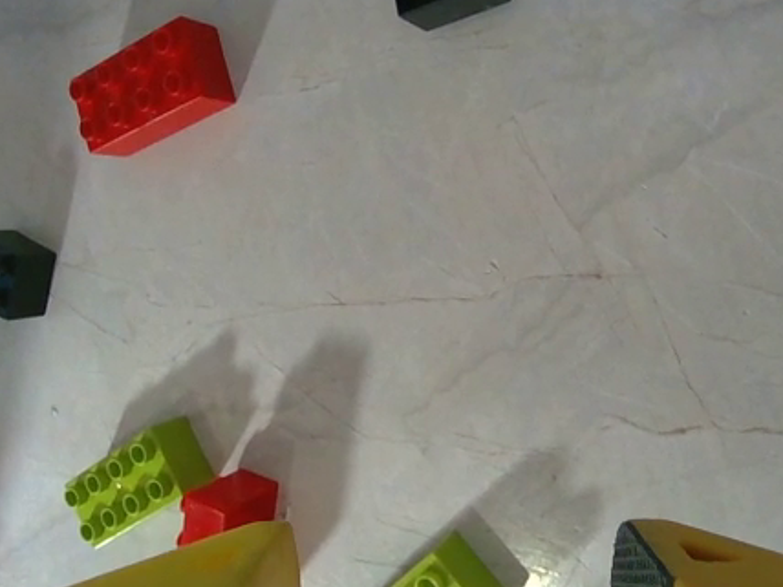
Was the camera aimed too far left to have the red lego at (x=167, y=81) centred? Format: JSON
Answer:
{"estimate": "no"}
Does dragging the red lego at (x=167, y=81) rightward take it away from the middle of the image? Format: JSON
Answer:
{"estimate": "no"}
